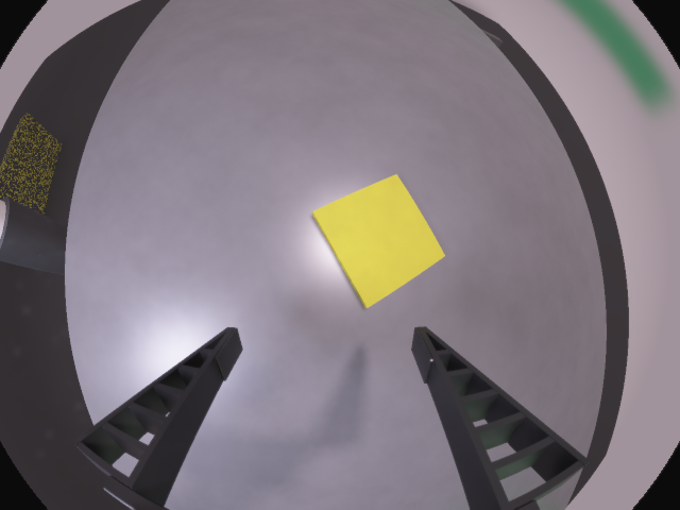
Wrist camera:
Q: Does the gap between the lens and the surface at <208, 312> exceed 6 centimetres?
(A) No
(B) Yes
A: (B) Yes
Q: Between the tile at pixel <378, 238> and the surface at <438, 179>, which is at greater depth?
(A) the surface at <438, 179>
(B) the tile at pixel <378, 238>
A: (A) the surface at <438, 179>
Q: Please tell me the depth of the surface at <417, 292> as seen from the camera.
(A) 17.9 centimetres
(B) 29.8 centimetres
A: (A) 17.9 centimetres
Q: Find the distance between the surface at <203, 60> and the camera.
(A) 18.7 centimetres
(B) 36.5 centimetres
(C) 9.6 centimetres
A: (A) 18.7 centimetres
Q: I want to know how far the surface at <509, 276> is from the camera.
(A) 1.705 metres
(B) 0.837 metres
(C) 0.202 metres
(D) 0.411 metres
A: (C) 0.202 metres
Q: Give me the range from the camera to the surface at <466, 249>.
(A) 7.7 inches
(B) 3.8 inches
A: (A) 7.7 inches
